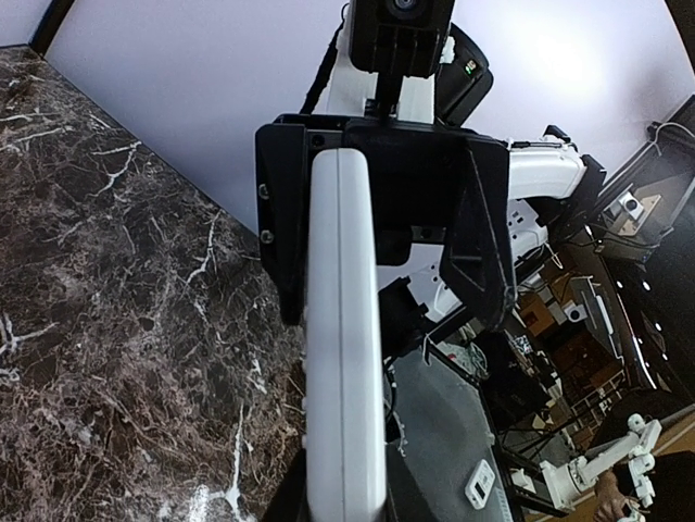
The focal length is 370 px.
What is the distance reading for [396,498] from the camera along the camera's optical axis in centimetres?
6.5

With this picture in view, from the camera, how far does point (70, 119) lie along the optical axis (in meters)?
0.402

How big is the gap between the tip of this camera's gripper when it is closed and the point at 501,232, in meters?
0.086

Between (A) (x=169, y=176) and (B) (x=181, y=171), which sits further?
(B) (x=181, y=171)

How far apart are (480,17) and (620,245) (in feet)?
1.697

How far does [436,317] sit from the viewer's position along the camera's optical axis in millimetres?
463

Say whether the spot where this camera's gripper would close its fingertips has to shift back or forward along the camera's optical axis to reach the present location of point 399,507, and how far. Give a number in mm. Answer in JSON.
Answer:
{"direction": "back", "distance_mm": 30}

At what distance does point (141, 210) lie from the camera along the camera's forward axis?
16.53 inches

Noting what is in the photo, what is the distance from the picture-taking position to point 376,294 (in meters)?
0.088

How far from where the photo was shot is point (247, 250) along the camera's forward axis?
1.807 feet

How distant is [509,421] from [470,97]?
12.396 feet

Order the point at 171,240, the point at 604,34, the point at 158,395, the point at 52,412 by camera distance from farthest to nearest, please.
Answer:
the point at 604,34, the point at 171,240, the point at 158,395, the point at 52,412

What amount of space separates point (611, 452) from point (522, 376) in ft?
8.965

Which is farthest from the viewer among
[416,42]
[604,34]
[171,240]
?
[604,34]

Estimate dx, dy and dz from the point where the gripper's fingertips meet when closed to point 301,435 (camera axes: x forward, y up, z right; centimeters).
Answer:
(28.6, -13.5, -4.3)

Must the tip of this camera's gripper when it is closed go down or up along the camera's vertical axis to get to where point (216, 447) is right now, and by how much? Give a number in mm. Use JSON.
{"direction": "down", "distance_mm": 110}

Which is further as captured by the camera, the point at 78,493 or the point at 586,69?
the point at 586,69

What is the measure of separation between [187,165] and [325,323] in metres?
0.624

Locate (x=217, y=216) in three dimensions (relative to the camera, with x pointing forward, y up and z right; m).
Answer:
(0.546, 0.069, -0.184)

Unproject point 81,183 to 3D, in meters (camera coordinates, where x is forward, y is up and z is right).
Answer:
(0.360, 0.093, -0.301)

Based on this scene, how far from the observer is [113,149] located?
1.460ft

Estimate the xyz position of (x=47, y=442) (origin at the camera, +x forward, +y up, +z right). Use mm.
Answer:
(180, -123, -200)

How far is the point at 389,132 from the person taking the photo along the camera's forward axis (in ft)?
0.486

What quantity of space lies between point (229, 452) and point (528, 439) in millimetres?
3858

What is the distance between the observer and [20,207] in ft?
0.886

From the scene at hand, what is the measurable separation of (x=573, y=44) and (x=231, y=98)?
2.014ft

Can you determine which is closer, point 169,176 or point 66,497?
point 66,497
